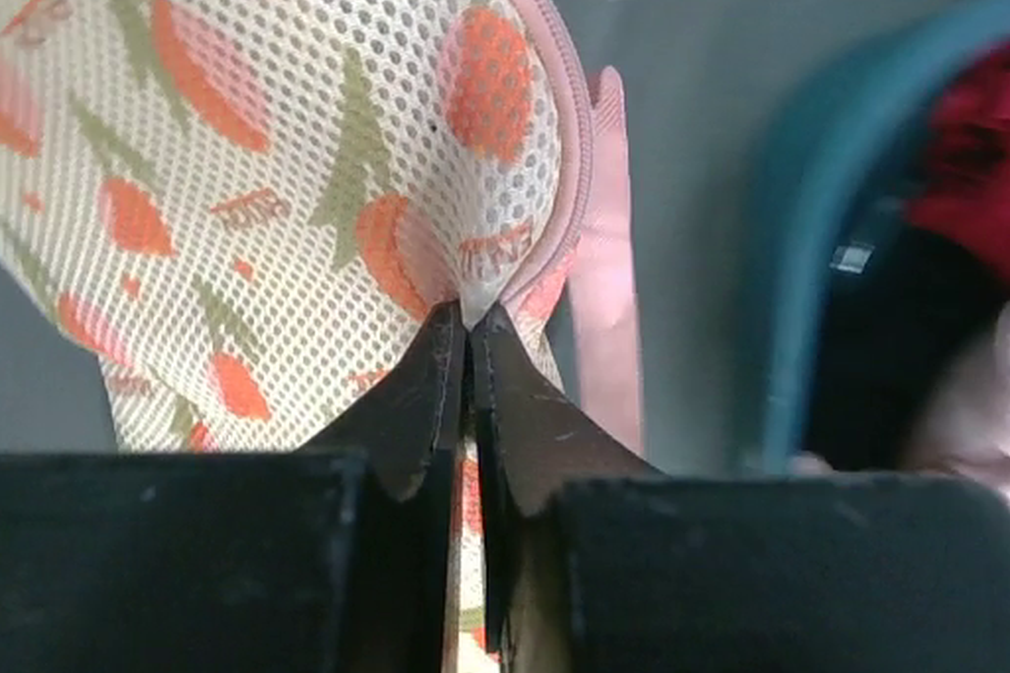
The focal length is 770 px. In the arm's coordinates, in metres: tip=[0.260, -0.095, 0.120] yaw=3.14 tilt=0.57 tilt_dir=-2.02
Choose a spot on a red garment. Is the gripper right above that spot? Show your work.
Red garment: pixel (1003, 168)
Spot straight below the gripper: (466, 316)
Error right in the picture ≈ 0.213 m
Error up in the picture ≈ -0.008 m, after correcting for the viewing angle (in raw pixels, the point is above the landing spot)
Picture right, in the arm's axes = (cos(yaw), sin(yaw)) = (cos(3.14), sin(3.14)) = (-1.000, 0.002)
Picture up, in the arm's axes = (-sin(yaw), cos(yaw)) = (-0.002, -1.000)
Move = error right × picture right + error up × picture up = 0.213 × (-1.000, 0.002) + (-0.008) × (-0.002, -1.000) = (-0.213, 0.008) m
New position = tip + move = (0.260, -0.095) + (-0.213, 0.008) = (0.047, -0.087) m
Distance to move = √((-0.213)² + 0.008²) = 0.213 m
Lined up (within 0.02 m)? 0.213 ≥ 0.02, so no
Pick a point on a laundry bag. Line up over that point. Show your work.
Laundry bag: pixel (239, 79)
Spot straight below the gripper: (466, 316)
Error right in the picture ≈ -0.040 m
Error up in the picture ≈ 0.041 m
Picture right, in the arm's axes = (cos(yaw), sin(yaw)) = (cos(3.14), sin(3.14)) = (-1.000, 0.002)
Picture up, in the arm's axes = (-sin(yaw), cos(yaw)) = (-0.002, -1.000)
Move = error right × picture right + error up × picture up = -0.040 × (-1.000, 0.002) + 0.041 × (-0.002, -1.000) = (0.040, -0.041) m
New position = tip + move = (0.260, -0.095) + (0.040, -0.041) = (0.300, -0.136) m
Distance to move = √(0.040² + (-0.041)²) = 0.057 m
Already lined up (within 0.02 m)? 0.057 ≥ 0.02, so no
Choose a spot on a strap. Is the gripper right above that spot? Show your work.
Strap: pixel (601, 296)
Spot straight below the gripper: (466, 316)
Error right in the picture ≈ 0.078 m
Error up in the picture ≈ -0.056 m, after correcting for the viewing angle (in raw pixels, the point is above the landing spot)
Picture right, in the arm's axes = (cos(yaw), sin(yaw)) = (cos(3.14), sin(3.14)) = (-1.000, 0.002)
Picture up, in the arm's axes = (-sin(yaw), cos(yaw)) = (-0.002, -1.000)
Move = error right × picture right + error up × picture up = 0.078 × (-1.000, 0.002) + (-0.056) × (-0.002, -1.000) = (-0.078, 0.056) m
New position = tip + move = (0.260, -0.095) + (-0.078, 0.056) = (0.182, -0.039) m
Distance to move = √((-0.078)² + 0.056²) = 0.096 m
Lined up (within 0.02 m)? 0.096 ≥ 0.02, so no
